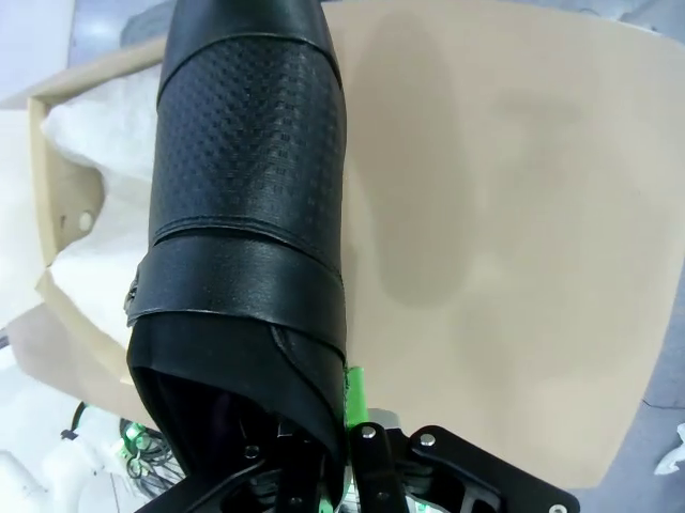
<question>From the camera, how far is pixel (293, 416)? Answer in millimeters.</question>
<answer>89 mm.</answer>
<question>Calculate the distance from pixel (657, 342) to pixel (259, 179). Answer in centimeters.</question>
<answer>47.9 cm.</answer>
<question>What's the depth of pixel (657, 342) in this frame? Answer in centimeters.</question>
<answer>34.5 cm.</answer>
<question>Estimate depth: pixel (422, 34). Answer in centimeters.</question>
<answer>32.6 cm.</answer>
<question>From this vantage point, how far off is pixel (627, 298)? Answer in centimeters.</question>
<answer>34.4 cm.</answer>
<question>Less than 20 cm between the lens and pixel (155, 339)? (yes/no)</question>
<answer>Yes.</answer>
